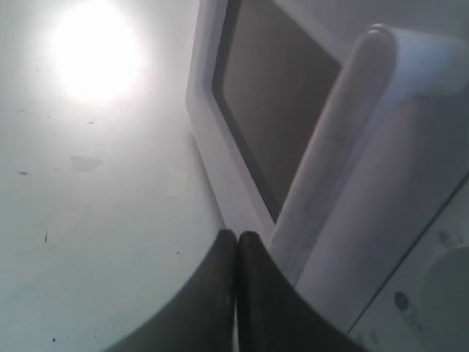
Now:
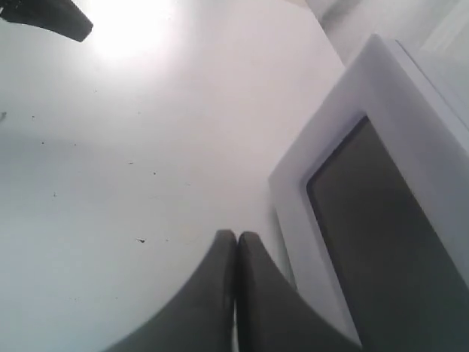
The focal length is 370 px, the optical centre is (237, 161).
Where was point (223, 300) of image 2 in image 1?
on the gripper
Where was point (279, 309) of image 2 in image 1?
on the gripper
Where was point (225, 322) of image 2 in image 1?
on the gripper
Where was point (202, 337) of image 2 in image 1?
on the gripper
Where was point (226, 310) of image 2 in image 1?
on the gripper
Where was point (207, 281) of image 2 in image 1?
on the gripper
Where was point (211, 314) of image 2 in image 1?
on the gripper
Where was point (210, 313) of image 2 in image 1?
on the gripper
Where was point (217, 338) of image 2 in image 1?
on the gripper
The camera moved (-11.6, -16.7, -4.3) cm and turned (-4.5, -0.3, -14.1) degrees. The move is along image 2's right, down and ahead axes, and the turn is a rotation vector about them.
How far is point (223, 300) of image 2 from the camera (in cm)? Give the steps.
Match in image 1: it moves with the camera, so can't triangulate
Depth: about 7.8 cm
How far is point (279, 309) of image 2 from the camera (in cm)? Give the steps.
Match in image 1: it moves with the camera, so can't triangulate
Depth: about 7.5 cm
